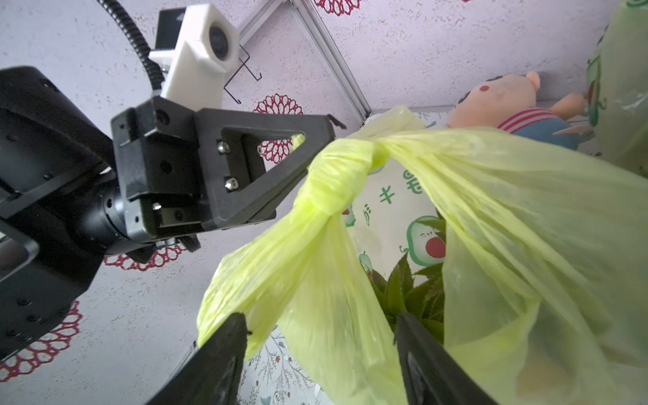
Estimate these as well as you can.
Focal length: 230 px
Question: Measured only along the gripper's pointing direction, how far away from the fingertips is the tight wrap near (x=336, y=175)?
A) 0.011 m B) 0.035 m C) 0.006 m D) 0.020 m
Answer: B) 0.035 m

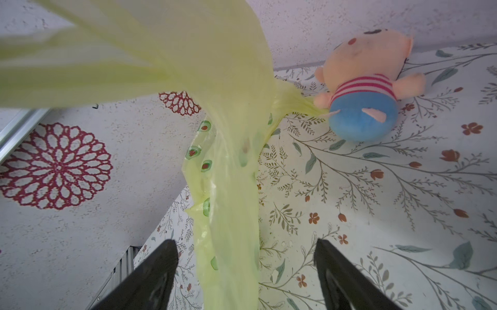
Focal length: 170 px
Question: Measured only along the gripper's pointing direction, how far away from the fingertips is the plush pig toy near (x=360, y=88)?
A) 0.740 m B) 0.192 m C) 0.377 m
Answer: B) 0.192 m

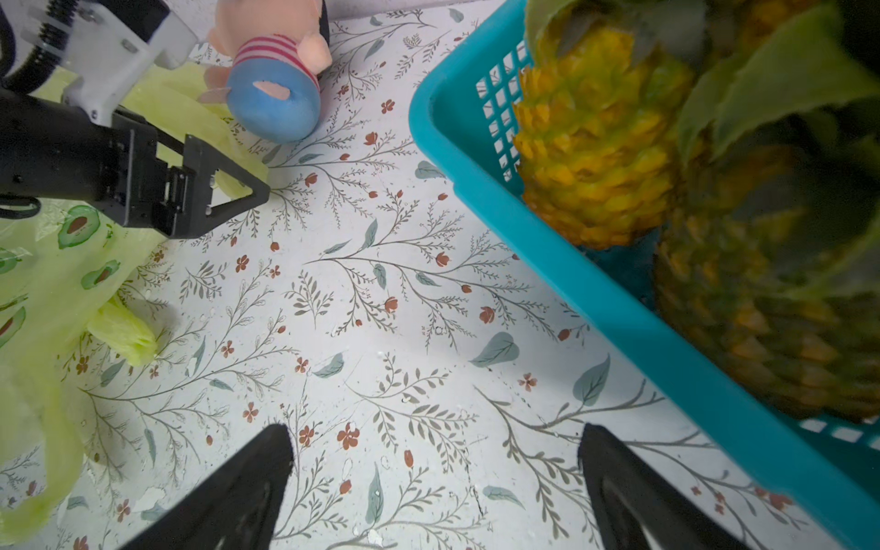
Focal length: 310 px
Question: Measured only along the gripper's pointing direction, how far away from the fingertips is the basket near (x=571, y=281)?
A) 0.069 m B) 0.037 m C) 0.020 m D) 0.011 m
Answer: B) 0.037 m

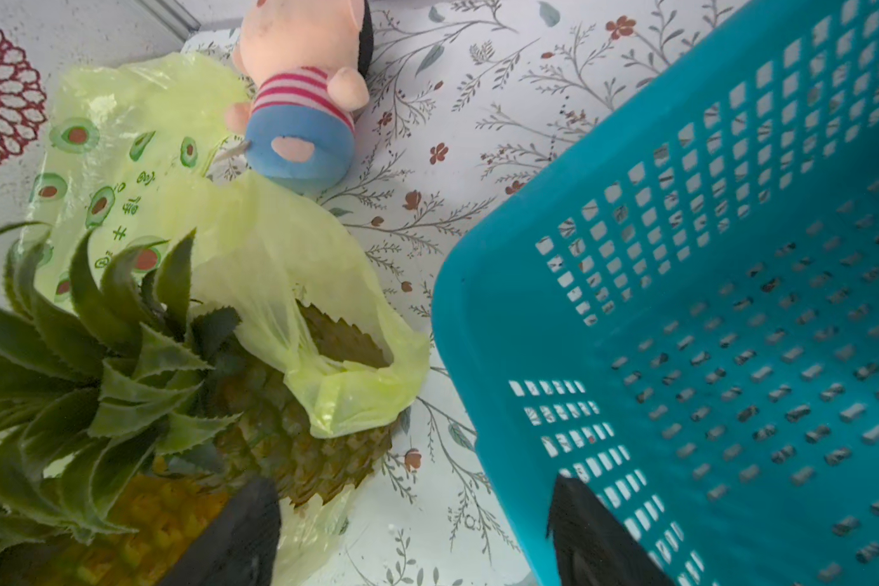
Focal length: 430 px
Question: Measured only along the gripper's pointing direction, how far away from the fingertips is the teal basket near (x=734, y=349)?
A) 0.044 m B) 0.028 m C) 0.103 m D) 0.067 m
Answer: C) 0.103 m

